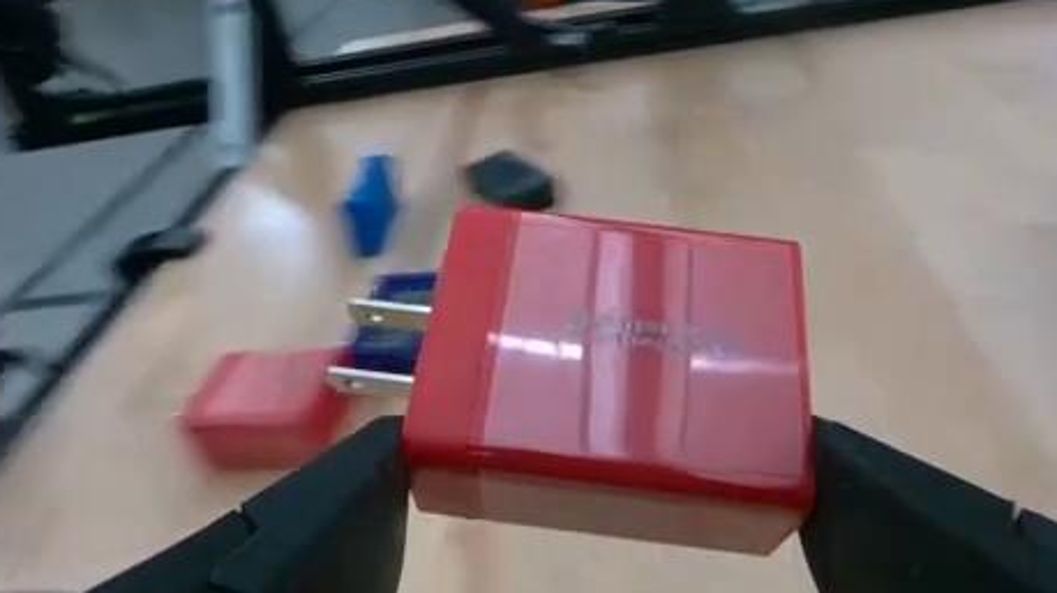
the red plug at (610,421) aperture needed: 53 mm
